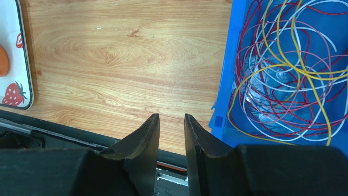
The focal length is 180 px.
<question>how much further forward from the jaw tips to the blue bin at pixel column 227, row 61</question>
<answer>~0.039 meters</answer>
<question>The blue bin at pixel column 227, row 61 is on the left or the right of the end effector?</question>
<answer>Right</answer>
